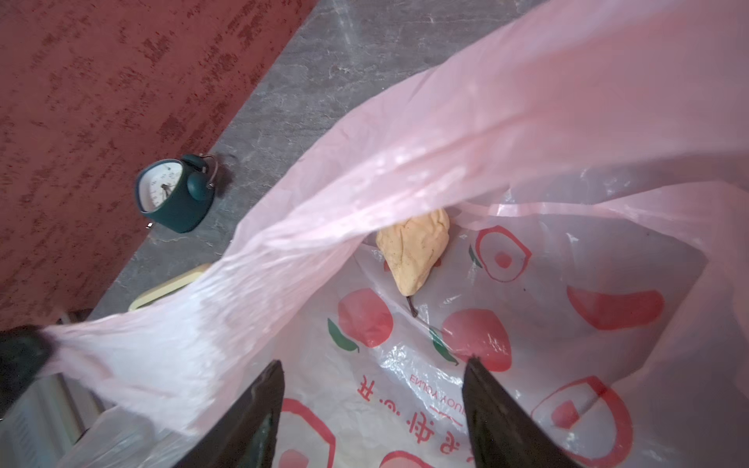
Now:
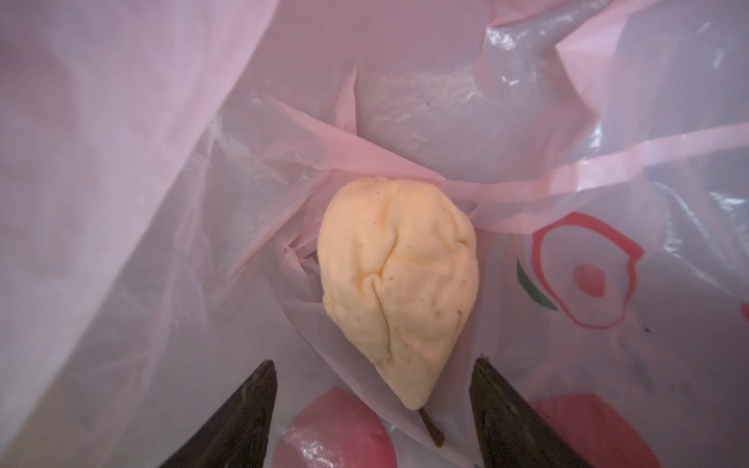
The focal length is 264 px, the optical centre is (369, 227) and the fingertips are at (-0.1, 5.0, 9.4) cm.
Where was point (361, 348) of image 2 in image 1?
[385, 258]
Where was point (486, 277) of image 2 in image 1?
[452, 244]
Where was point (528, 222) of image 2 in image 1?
[477, 225]
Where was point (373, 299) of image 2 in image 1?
[399, 235]
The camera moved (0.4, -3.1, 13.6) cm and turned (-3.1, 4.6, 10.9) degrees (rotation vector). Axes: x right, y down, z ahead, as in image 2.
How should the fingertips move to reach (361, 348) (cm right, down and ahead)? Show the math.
In image 1: (385, 258)
Lens distortion: small
With the camera's turn undone = (385, 258) rotated by (3.1, -4.6, -10.9) degrees = (368, 242)
Parallax in y = 242 - 348 = -106 px
Pixels from centre = 242 - 227 = 15 px
Depth = (focal length * move down - pixels from centre * move ahead) / parallax = (264 * (-3.1) - 15 * 13.6) / (-106) = (-818.4 - 204) / (-106) = -1022.4 / (-106) = 9.6 cm
Right of the camera: about -0.3 cm
Down from the camera: about 4.2 cm
Offset = (right, down, depth) - fingertips = (-0.3, 4.2, 9.6) - (-0.1, 5.0, 9.4) = (-0.2, -0.8, 0.2) cm
Between the fingers? maybe
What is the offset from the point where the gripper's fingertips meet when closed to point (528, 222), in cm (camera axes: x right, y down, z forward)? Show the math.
In image 1: (477, 225)
Lens distortion: small
With the camera's turn undone = (477, 225) rotated by (3.1, -4.6, -10.9) degrees = (450, 193)
Parallax in x = 450 - 528 = -78 px
Pixels from centre = 450 - 369 = 81 px
Depth = (focal length * move right - pixels from centre * move ahead) / parallax = (264 * 0.4 - 81 * 13.6) / (-78) = (105.6 - 1101.6) / (-78) = -996 / (-78) = 12.8 cm
Right of the camera = (x - centre x) * depth / focal length = (528 - 369) * 12.8 / 264 = 7.7 cm
Down from the camera = (y - centre y) * depth / focal length = (222 - 227) * 12.8 / 264 = -0.2 cm
Offset = (right, down, depth) - fingertips = (7.7, -0.2, 12.8) - (-0.1, 5.0, 9.4) = (7.8, -5.2, 3.4) cm
Between the fingers? no
